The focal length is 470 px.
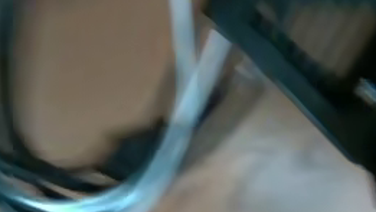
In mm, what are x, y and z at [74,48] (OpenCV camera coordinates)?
(-63, -32, 253)

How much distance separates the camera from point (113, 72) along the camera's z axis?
0.902 feet

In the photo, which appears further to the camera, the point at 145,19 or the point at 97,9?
the point at 145,19

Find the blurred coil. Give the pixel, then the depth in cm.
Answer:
(64, 204), 27.4 cm

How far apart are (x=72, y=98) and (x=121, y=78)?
0.035 m

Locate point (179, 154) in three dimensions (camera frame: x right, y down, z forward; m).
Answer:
(-0.008, 0.035, 0.334)

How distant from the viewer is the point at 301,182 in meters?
0.461

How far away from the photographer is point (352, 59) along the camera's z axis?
16.5 cm

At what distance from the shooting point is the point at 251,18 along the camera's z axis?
16.8cm

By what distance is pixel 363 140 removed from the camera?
0.160 meters

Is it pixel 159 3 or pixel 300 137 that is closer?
pixel 159 3

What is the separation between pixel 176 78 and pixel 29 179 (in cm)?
11.6

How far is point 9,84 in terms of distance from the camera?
0.231 m

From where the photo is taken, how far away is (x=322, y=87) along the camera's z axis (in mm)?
166

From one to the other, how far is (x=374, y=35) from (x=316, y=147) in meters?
0.312

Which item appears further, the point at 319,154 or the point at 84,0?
the point at 319,154

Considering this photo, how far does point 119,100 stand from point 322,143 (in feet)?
0.821

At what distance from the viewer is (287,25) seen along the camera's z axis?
17.0cm
